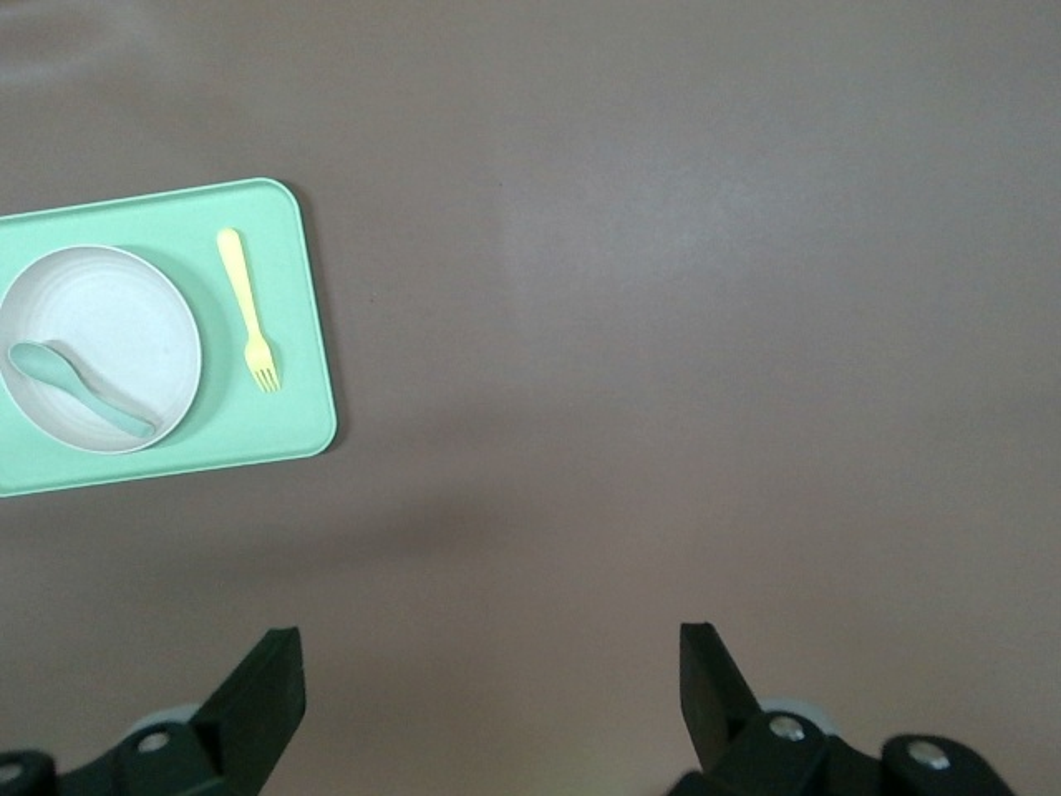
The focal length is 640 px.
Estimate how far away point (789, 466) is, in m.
0.623
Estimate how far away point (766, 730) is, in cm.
10.4
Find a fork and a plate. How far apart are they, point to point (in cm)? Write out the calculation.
Fork: at (246, 310), depth ≈ 61.2 cm
Plate: at (125, 324), depth ≈ 61.7 cm
Gap across the image ≈ 12.1 cm
Depth gap = 61.7 - 61.2 = 0.5 cm
Straight-line distance = √(gap across the image² + depth gap²) = √(12.1² + 0.5²) = 12.1 cm
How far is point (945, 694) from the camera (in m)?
0.652
